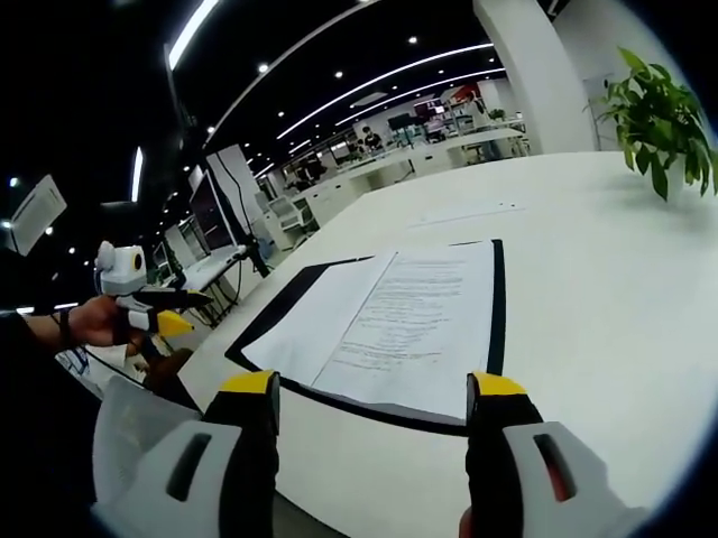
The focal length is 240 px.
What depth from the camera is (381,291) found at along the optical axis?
36.7 centimetres

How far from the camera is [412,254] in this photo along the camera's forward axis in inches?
16.69

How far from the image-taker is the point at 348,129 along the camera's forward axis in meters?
5.246

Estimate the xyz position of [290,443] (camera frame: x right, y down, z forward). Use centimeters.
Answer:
(-8.5, 18.5, 20.1)

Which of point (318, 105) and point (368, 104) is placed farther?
point (368, 104)

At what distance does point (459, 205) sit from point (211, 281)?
0.680 metres

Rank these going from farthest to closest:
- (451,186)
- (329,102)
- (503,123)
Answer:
(329,102), (503,123), (451,186)

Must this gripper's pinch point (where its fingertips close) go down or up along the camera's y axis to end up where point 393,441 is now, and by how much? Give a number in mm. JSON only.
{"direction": "down", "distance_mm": 87}

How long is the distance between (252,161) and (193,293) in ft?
19.310

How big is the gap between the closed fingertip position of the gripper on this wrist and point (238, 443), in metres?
0.091

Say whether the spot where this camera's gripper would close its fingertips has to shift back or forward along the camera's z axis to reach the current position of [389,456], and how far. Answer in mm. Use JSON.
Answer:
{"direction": "forward", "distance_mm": 35}

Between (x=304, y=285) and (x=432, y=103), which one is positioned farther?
(x=432, y=103)

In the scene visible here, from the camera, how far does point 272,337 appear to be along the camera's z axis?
15.39 inches

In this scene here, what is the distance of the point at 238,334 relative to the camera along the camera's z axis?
1.522 feet

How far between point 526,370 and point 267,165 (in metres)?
6.201

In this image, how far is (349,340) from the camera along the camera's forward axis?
0.301 m

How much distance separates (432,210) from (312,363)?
0.507m

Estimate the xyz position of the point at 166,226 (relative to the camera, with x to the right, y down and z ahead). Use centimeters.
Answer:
(-477.4, -112.7, 404.2)

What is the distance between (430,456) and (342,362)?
153mm

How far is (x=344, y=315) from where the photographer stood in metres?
0.356

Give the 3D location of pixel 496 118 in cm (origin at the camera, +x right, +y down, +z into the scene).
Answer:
(286.0, -347.6, 385.2)

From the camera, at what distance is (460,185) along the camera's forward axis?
0.722 metres

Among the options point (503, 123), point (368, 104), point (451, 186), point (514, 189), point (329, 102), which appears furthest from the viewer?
point (368, 104)

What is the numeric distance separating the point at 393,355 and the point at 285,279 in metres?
0.456

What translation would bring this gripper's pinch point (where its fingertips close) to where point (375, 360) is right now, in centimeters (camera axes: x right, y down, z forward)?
(0.4, 3.5, 12.8)

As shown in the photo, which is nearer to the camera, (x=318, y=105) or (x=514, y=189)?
(x=514, y=189)

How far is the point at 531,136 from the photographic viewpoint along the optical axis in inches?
77.50
